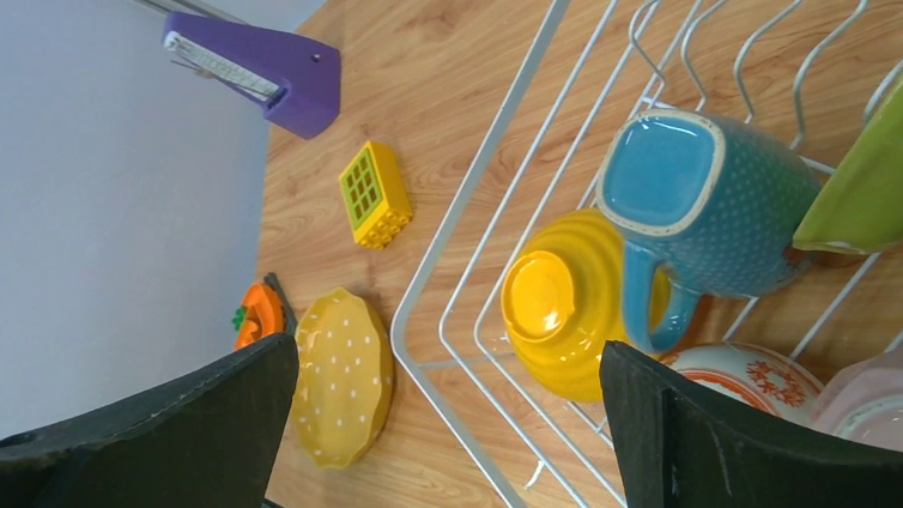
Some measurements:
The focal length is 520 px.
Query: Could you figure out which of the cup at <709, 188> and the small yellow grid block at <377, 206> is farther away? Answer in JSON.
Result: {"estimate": "small yellow grid block"}
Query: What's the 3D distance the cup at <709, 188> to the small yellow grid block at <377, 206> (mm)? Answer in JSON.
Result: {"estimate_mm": 381}
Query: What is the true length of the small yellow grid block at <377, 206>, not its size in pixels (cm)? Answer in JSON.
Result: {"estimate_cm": 10.7}
